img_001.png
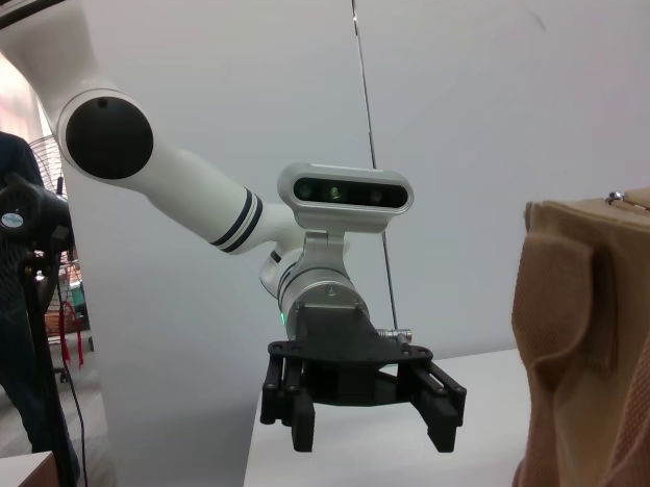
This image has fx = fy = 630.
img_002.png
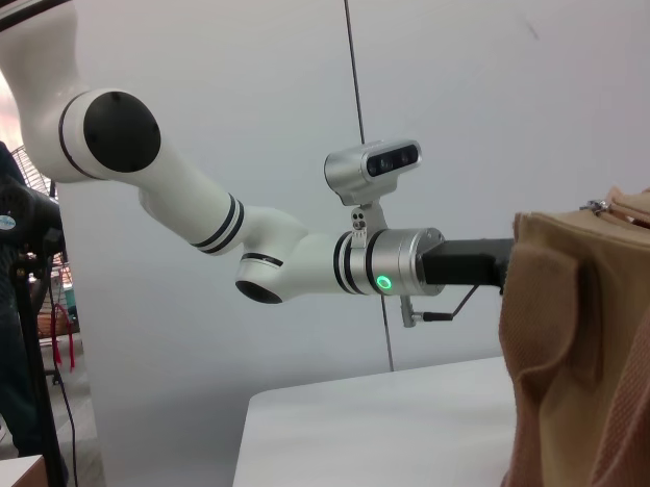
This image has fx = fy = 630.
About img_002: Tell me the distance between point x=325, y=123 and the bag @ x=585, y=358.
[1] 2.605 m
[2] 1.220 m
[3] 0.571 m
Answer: 3
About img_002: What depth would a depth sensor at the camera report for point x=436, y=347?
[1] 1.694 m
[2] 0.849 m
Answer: 2
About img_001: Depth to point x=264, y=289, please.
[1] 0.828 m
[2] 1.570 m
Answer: 1
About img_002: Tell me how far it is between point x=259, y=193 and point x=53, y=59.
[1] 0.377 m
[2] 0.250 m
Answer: 1
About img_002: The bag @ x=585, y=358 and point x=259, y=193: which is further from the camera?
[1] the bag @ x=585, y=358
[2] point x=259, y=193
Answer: 2
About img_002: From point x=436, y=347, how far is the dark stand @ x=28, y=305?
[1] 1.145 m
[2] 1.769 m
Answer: 1
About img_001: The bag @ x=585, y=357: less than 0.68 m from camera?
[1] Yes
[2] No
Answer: 1
